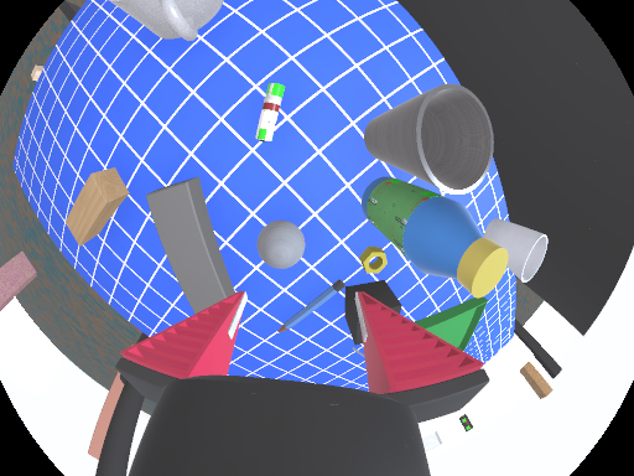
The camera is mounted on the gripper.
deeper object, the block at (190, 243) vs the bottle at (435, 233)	The block.
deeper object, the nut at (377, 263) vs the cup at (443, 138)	The nut.
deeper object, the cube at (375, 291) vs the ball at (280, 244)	The cube.
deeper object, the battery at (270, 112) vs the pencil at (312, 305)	The pencil.
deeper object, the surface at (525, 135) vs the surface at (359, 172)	The surface at (525, 135).
